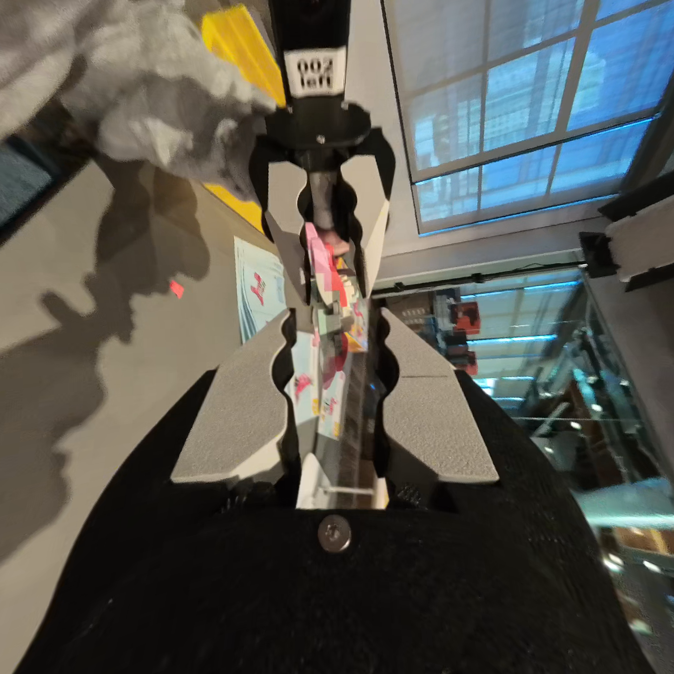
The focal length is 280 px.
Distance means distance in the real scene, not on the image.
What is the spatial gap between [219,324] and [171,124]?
0.24 meters

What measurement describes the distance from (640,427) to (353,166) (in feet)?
13.53

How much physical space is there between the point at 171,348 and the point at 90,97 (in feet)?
0.79

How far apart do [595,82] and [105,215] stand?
3636mm

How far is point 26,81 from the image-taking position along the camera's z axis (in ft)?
0.54

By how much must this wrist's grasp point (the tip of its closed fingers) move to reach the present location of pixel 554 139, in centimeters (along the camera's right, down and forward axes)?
(204.3, -184.4, 250.3)

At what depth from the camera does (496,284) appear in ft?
14.23

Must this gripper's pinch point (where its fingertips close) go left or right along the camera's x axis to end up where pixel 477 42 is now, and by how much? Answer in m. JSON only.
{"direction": "right", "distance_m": 1.078}

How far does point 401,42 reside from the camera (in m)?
2.21

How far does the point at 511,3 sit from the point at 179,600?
3327mm

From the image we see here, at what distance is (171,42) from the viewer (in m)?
0.23

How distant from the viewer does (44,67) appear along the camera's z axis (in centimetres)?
17.0

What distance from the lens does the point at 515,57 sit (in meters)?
2.22

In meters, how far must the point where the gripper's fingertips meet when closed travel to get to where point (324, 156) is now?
0.12

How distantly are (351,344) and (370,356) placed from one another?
372.9 cm

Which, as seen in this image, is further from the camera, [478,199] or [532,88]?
[478,199]

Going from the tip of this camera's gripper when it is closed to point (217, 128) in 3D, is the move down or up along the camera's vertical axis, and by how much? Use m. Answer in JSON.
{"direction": "up", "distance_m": 0.168}

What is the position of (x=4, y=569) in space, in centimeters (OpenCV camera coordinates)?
(-24.6, 17.2, 20.9)

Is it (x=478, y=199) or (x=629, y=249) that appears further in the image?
(x=478, y=199)

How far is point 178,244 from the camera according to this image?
369 mm

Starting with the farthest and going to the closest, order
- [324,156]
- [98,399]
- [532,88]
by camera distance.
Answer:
[532,88] > [98,399] > [324,156]

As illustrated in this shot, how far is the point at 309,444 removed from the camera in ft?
2.10

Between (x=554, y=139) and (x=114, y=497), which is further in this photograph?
(x=554, y=139)

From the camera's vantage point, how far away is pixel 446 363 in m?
0.10

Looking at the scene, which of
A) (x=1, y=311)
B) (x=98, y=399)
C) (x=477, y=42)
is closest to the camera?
(x=1, y=311)

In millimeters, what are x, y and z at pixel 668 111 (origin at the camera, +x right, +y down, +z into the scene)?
(2717, -1849, 2315)

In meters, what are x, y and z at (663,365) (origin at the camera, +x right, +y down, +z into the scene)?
(2.752, 0.238, 2.380)
